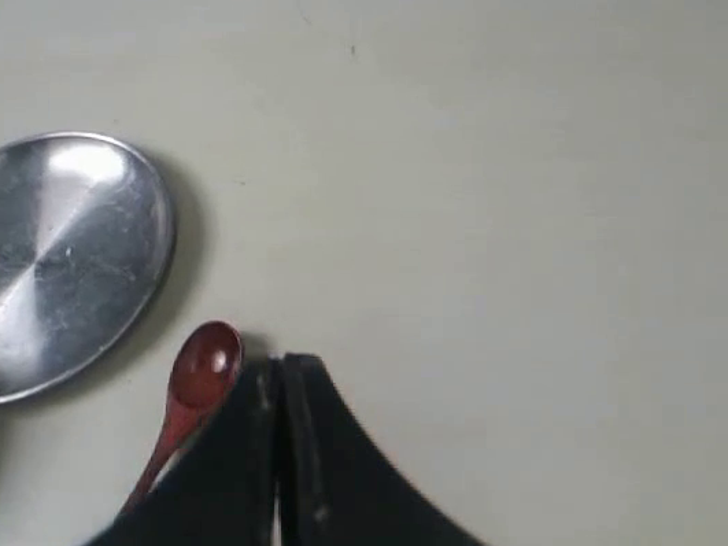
how far till the fingertips are even with the reddish-brown spoon
Answer in inches.
8.6 inches
What lateral correction lines the TCP up with the reddish-brown spoon in inches?
1.5 inches to the left
